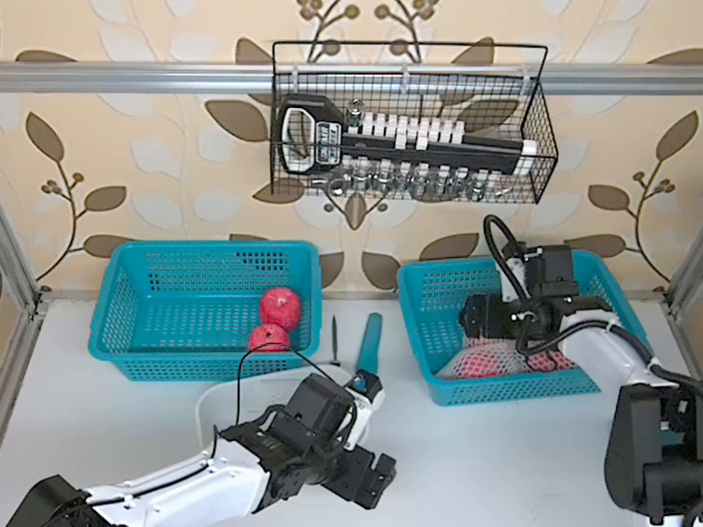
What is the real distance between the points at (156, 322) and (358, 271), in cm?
37.0
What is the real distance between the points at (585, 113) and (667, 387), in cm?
49.8
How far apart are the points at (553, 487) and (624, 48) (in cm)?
61.0
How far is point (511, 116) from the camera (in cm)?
97.7
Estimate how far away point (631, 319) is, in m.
1.061
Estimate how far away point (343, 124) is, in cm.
83.4
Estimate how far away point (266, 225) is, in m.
1.142
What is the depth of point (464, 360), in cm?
104.4
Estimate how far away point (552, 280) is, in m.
0.902
